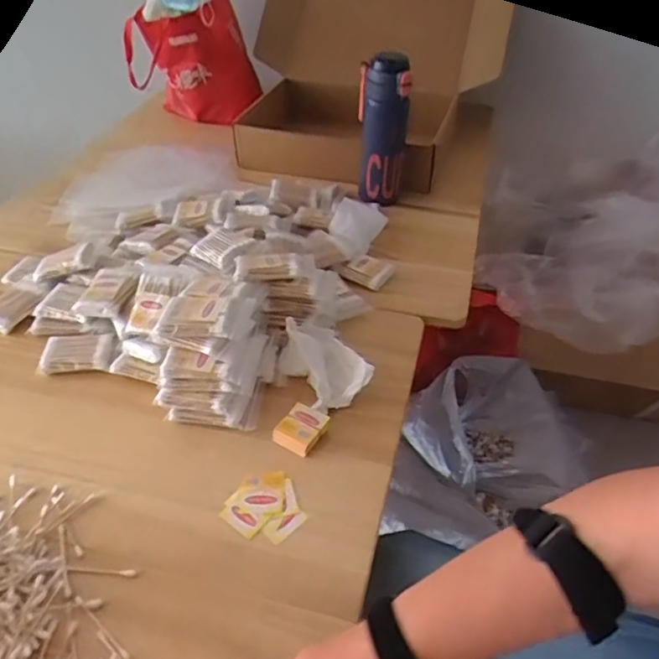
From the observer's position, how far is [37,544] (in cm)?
49.7

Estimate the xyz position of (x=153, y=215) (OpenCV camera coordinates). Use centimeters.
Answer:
(-26.2, -17.0, 85.6)

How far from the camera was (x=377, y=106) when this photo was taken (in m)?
0.849

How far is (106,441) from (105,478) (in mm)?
44

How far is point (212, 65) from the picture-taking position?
1.140 meters

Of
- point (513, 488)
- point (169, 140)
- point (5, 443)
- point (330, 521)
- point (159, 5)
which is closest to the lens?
point (330, 521)

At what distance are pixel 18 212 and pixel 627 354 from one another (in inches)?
40.70

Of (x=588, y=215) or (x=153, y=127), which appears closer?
(x=588, y=215)

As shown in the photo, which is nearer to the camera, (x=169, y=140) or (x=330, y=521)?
(x=330, y=521)

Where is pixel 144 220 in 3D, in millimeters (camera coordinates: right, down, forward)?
(-277, -164, 860)

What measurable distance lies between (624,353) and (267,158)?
71.1cm

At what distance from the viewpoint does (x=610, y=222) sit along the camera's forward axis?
97.4 cm

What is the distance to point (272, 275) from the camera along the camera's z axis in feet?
2.149

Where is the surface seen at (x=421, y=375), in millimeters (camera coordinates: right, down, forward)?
(188, 93, 1175)

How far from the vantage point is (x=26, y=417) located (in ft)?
1.998

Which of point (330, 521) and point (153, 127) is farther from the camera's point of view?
point (153, 127)

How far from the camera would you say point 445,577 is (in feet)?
1.173

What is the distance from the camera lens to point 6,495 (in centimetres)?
53.7

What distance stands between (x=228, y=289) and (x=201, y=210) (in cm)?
25.7

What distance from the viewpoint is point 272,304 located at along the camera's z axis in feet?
2.208

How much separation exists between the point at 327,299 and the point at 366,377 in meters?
0.125

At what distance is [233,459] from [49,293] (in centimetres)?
34.1

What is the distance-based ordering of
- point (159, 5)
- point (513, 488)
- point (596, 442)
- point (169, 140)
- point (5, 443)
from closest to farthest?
1. point (5, 443)
2. point (513, 488)
3. point (159, 5)
4. point (596, 442)
5. point (169, 140)
